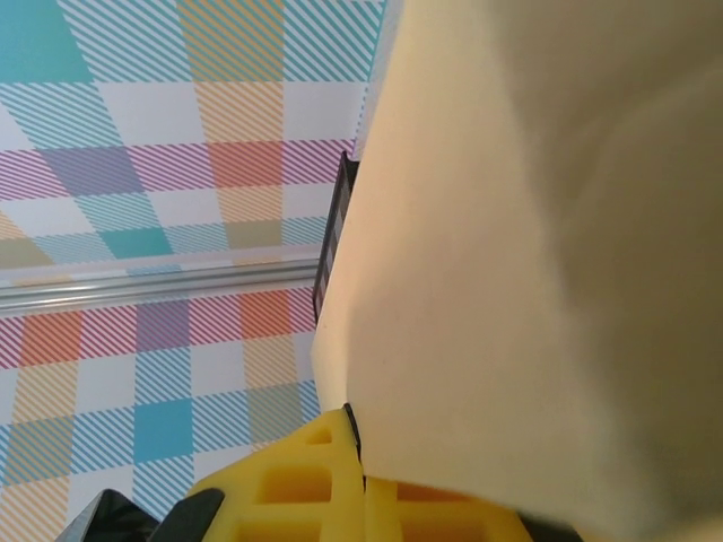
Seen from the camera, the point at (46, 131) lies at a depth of 17.9 inches.
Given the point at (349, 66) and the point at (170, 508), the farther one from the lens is the point at (170, 508).
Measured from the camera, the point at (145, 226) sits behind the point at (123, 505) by 19.6 inches.
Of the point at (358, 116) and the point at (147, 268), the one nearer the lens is the point at (358, 116).
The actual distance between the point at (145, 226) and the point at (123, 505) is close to 22.3 inches.
